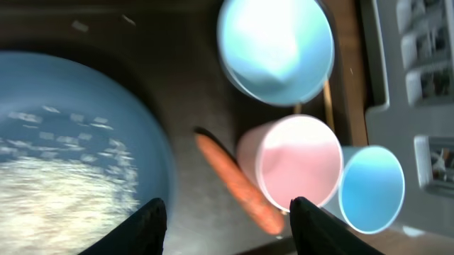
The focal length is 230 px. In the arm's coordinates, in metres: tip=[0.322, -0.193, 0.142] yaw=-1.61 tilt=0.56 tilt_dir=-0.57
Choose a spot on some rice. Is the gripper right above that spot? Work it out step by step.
Rice: pixel (67, 202)
Spot straight below the gripper: (183, 163)
Offset right in the picture ≈ -0.100 m
Offset up in the picture ≈ -0.032 m
Picture right, in the arm's axes = (cos(yaw), sin(yaw)) = (cos(-1.61), sin(-1.61)) = (-0.039, -0.999)
Picture up, in the arm's axes = (-sin(yaw), cos(yaw)) = (0.999, -0.039)
Move = offset right · picture right + offset up · picture up = -0.100 · (-0.039, -0.999) + (-0.032) · (0.999, -0.039) = (-0.028, 0.101) m
New position = tip + move = (0.322, -0.193) + (-0.028, 0.101) = (0.294, -0.092) m
Length of the move = √((-0.028)² + 0.101²) = 0.105 m
Lined up (within 0.02 m)? 0.105 ≥ 0.02, so no
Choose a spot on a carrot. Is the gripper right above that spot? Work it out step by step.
Carrot: pixel (259, 208)
Spot straight below the gripper: (183, 163)
Offset right in the picture ≈ 0.074 m
Offset up in the picture ≈ -0.044 m
Picture right, in the arm's axes = (cos(yaw), sin(yaw)) = (cos(-1.61), sin(-1.61)) = (-0.039, -0.999)
Picture up, in the arm's axes = (-sin(yaw), cos(yaw)) = (0.999, -0.039)
Move = offset right · picture right + offset up · picture up = 0.074 · (-0.039, -0.999) + (-0.044) · (0.999, -0.039) = (-0.047, -0.072) m
New position = tip + move = (0.322, -0.193) + (-0.047, -0.072) = (0.275, -0.265) m
Length of the move = √((-0.047)² + (-0.072)²) = 0.086 m
Lined up (within 0.02 m)? 0.086 ≥ 0.02, so no
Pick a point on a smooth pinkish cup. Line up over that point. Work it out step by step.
Smooth pinkish cup: pixel (289, 151)
Spot straight below the gripper: (183, 163)
Offset right in the picture ≈ 0.105 m
Offset up in the picture ≈ 0.013 m
Picture right, in the arm's axes = (cos(yaw), sin(yaw)) = (cos(-1.61), sin(-1.61)) = (-0.039, -0.999)
Picture up, in the arm's axes = (-sin(yaw), cos(yaw)) = (0.999, -0.039)
Move = offset right · picture right + offset up · picture up = 0.105 · (-0.039, -0.999) + 0.013 · (0.999, -0.039) = (0.009, -0.105) m
New position = tip + move = (0.322, -0.193) + (0.009, -0.105) = (0.331, -0.298) m
Length of the move = √(0.009² + (-0.105)²) = 0.105 m
Lined up already (within 0.02 m)? 0.105 ≥ 0.02, so no
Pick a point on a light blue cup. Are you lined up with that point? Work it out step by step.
Light blue cup: pixel (366, 202)
Spot straight below the gripper: (183, 163)
Offset right in the picture ≈ 0.171 m
Offset up in the picture ≈ -0.035 m
Picture right, in the arm's axes = (cos(yaw), sin(yaw)) = (cos(-1.61), sin(-1.61)) = (-0.039, -0.999)
Picture up, in the arm's axes = (-sin(yaw), cos(yaw)) = (0.999, -0.039)
Move = offset right · picture right + offset up · picture up = 0.171 · (-0.039, -0.999) + (-0.035) · (0.999, -0.039) = (-0.042, -0.169) m
New position = tip + move = (0.322, -0.193) + (-0.042, -0.169) = (0.280, -0.362) m
Length of the move = √((-0.042)² + (-0.169)²) = 0.174 m
Lined up (within 0.02 m)? 0.174 ≥ 0.02, so no
